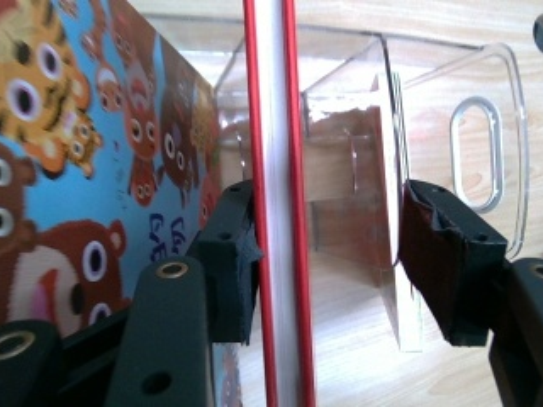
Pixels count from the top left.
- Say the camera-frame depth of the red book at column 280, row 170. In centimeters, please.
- Somewhere near 9.2 centimeters.
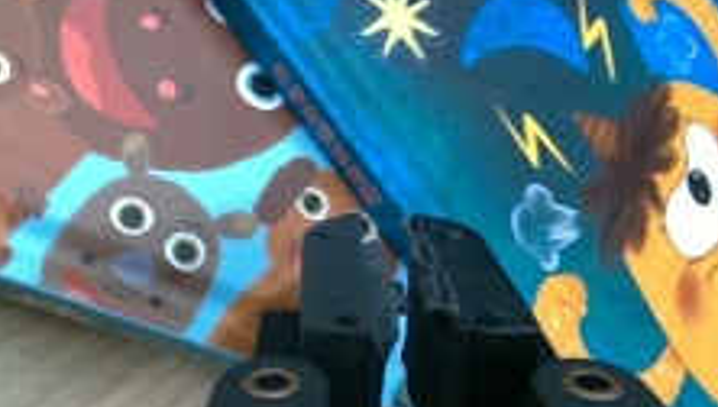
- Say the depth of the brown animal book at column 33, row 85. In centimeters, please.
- Somewhere near 10.3 centimeters.
